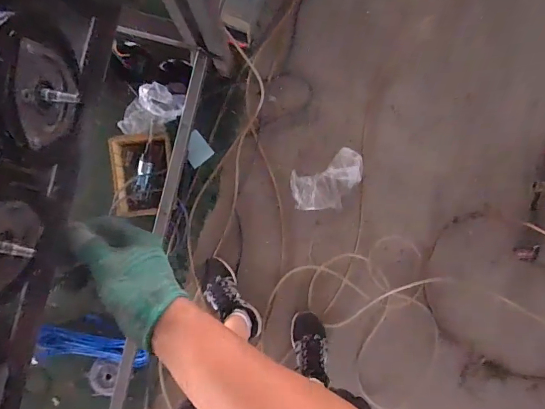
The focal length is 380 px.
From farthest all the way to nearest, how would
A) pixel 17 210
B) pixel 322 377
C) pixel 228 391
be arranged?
pixel 322 377 > pixel 17 210 > pixel 228 391

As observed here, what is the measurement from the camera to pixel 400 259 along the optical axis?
1.276m

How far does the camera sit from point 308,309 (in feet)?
3.991

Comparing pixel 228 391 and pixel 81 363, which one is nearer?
pixel 228 391

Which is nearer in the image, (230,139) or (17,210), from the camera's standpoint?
(17,210)

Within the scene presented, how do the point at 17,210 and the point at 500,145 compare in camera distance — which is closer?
the point at 17,210

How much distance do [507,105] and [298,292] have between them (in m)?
0.979

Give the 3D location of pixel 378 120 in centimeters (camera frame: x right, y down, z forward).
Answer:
(37.0, -29.5, 130.3)

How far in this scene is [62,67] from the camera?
0.419 metres

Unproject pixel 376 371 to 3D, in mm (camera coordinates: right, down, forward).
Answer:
(364, 581, 1300)

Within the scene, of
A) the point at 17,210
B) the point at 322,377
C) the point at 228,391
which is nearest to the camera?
the point at 228,391

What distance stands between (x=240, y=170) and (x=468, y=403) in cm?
109.4

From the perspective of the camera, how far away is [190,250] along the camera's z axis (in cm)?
125.1

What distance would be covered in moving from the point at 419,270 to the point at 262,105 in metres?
0.772

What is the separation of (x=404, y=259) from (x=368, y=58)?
2.293 feet

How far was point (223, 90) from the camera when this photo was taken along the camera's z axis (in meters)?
1.246

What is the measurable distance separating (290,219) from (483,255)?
0.672 meters

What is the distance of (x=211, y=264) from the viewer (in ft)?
4.003

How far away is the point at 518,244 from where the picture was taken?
123.5 centimetres

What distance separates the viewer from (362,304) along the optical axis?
1211 mm

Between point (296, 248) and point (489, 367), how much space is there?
0.759m

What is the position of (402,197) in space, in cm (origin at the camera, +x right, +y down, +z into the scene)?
(44.9, -2.3, 128.0)

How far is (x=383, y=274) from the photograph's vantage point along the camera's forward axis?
1259 mm
